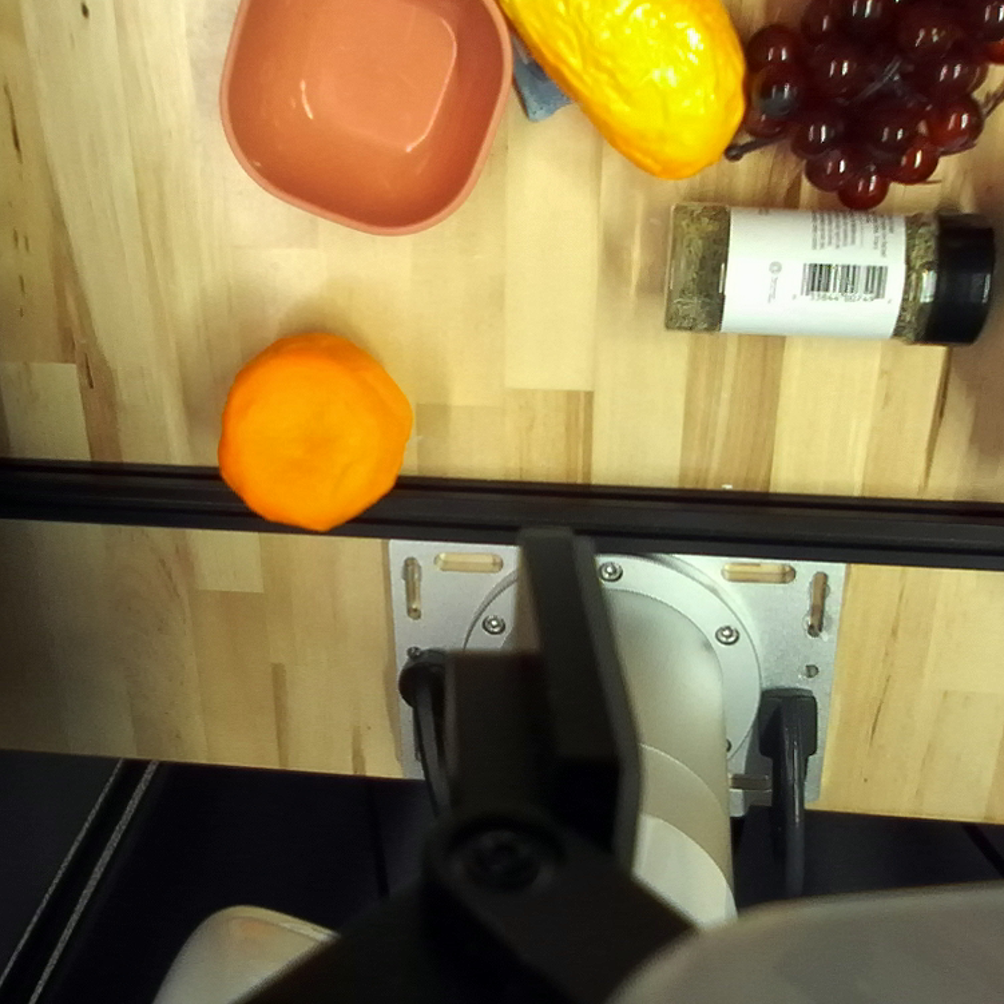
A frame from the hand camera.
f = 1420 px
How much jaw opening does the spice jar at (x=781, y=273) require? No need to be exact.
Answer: 42mm or so.
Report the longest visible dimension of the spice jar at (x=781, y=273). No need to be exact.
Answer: Roughly 107mm at its longest.
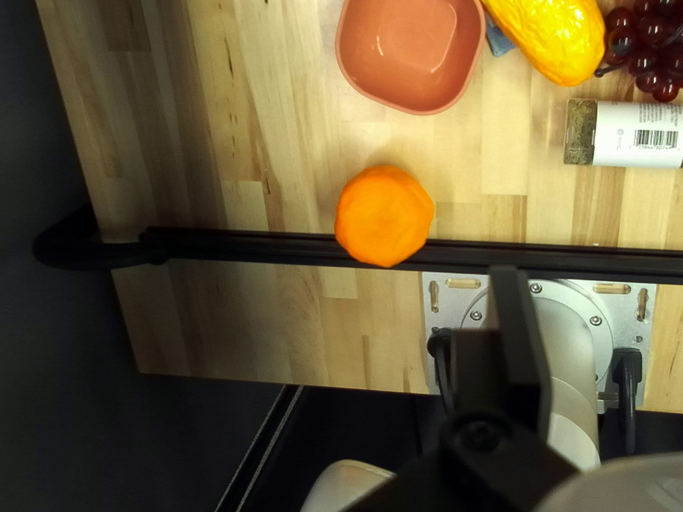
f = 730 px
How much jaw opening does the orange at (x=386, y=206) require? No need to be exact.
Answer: 70mm or so.
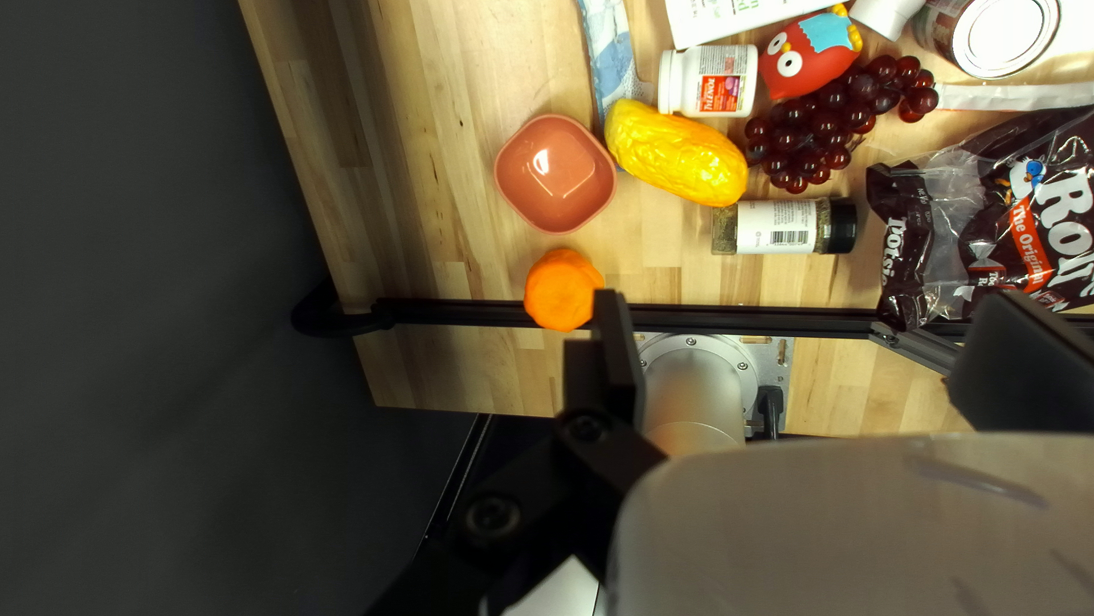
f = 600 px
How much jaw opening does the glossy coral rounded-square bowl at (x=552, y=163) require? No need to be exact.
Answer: 95mm or so.
